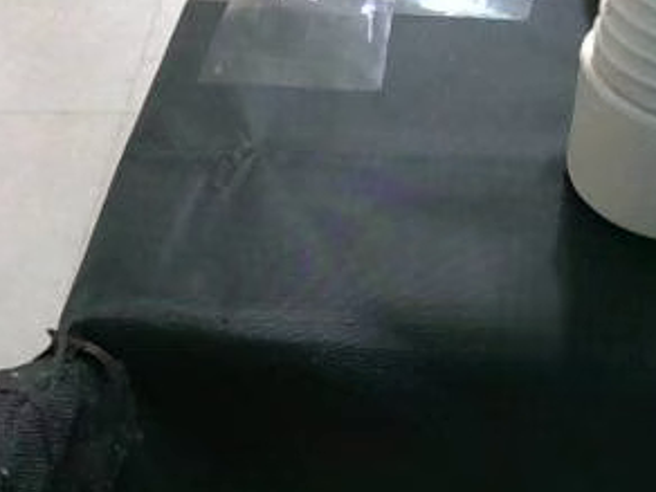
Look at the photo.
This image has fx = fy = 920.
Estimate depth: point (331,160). Approximately 23.4cm.
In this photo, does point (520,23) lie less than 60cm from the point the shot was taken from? Yep.
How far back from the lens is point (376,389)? Approximately 18.6cm.
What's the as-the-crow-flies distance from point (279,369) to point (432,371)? Approximately 3.1cm.
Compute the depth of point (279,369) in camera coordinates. Approximately 18.9cm.
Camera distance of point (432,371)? Approximately 18.7cm.
